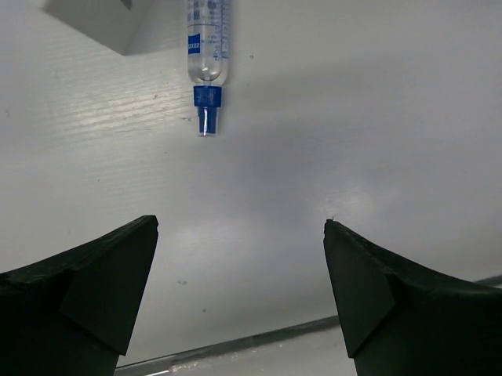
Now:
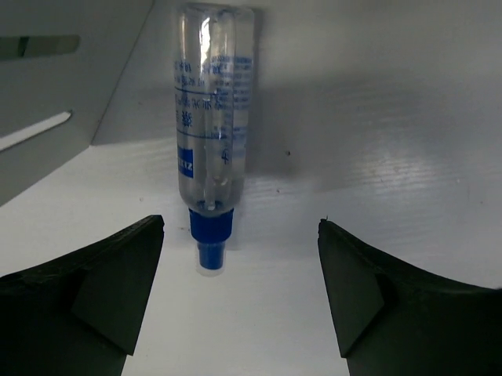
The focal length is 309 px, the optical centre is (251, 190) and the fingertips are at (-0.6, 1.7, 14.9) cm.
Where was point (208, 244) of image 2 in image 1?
[206, 107]
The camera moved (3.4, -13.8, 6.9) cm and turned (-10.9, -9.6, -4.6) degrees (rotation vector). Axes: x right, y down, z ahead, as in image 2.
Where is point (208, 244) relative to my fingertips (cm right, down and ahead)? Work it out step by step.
Match in image 1: (206, 107)
Lens distortion: small
With the camera's turn undone = (206, 107) rotated by (10.9, 9.6, 4.6) degrees = (267, 39)
Shift in y = 39 − 244 = -205 px
Pixels from centre = 39 − 190 = -151 px
Depth = (focal length × move down − pixels from centre × move ahead) / shift = (309 × (-13.8) − (-151) × 6.9) / (-205) = (-4264.2 − (-1041.9)) / (-205) = -3222.3 / (-205) = 15.7 cm
Right of the camera = (x − centre x) × depth / focal length = (208 − 251) × 15.7 / 309 = -2.2 cm
Down from the camera = (y − centre y) × depth / focal length = (244 − 190) × 15.7 / 309 = 2.7 cm
From the fingertips = (right, down, depth) − fingertips = (-2.2, 2.7, 15.7) − (-0.6, 1.7, 14.9) = (-1.6, 1.0, 0.8) cm
Between the fingers? maybe
